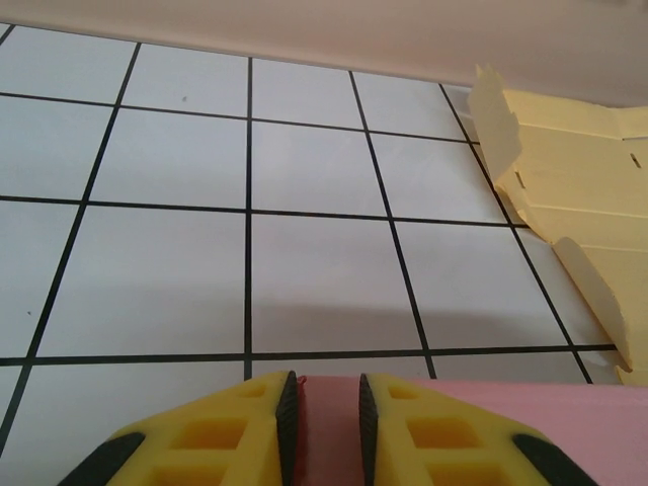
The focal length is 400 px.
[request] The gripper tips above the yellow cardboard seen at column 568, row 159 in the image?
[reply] no
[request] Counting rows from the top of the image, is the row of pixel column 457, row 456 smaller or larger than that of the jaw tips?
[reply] larger
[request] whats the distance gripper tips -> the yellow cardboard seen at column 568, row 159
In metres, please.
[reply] 0.374
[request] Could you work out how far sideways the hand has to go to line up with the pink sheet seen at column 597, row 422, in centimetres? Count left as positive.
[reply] -7.3
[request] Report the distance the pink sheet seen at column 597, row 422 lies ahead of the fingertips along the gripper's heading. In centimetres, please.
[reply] 0.6
